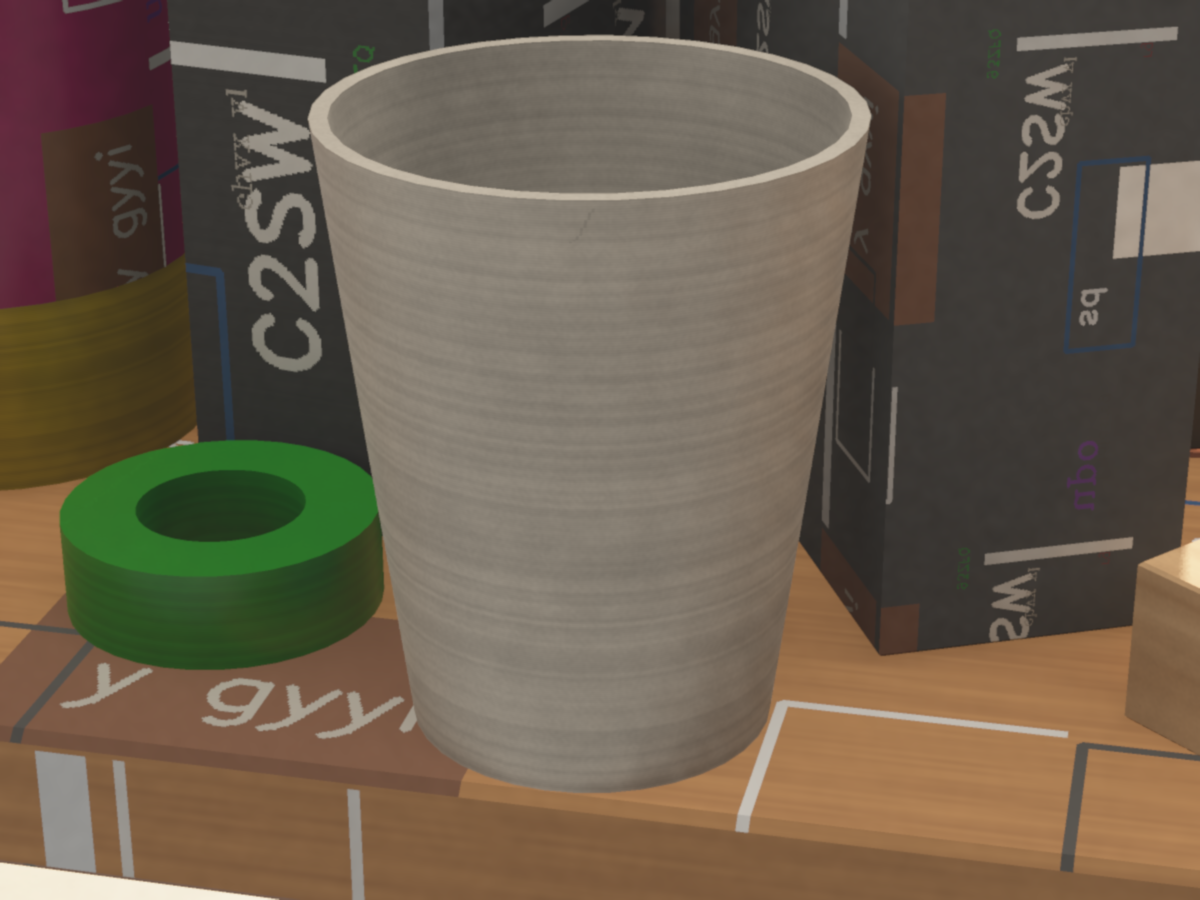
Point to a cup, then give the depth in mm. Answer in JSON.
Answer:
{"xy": [590, 382], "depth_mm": 403}

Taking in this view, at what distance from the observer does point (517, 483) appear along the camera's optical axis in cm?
41.4

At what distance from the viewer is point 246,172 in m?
0.509

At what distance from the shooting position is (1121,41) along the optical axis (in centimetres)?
44.6

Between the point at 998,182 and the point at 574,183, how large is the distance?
0.076 meters

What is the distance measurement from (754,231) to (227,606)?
0.135 m

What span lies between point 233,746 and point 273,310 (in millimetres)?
99

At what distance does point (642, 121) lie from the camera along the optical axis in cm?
47.0

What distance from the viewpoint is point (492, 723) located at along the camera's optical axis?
442 mm

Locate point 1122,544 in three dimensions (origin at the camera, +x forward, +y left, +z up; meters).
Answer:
(0.486, -0.095, -0.017)

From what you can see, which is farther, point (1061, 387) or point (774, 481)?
point (1061, 387)

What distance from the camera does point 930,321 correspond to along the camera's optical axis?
18.04 inches

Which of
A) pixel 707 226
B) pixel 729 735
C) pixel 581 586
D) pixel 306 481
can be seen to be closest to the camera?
pixel 707 226

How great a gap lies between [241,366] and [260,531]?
0.033 metres

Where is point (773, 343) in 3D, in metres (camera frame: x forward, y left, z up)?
(0.412, -0.027, 0.016)

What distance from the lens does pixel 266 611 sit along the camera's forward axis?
480 mm

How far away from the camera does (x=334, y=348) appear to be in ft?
1.696

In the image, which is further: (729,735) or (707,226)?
(729,735)
